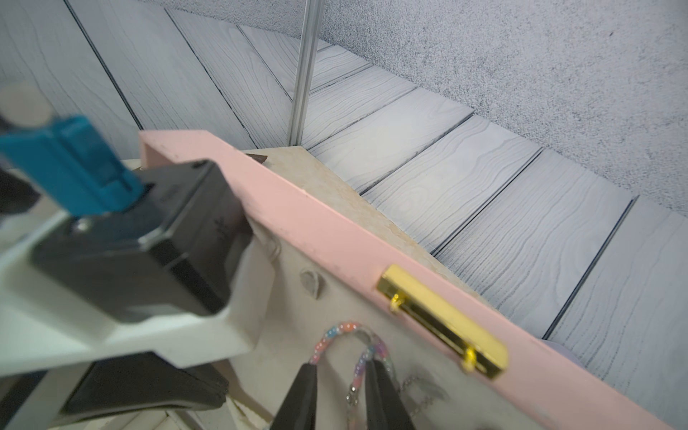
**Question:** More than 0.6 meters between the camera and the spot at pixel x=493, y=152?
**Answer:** Nope

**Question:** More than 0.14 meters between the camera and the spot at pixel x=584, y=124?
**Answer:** Yep

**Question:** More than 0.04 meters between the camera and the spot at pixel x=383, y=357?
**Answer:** Yep

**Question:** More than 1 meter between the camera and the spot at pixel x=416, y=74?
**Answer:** Nope

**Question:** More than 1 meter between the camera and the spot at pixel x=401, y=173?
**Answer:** Nope

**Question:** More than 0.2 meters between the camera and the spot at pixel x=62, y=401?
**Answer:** Nope

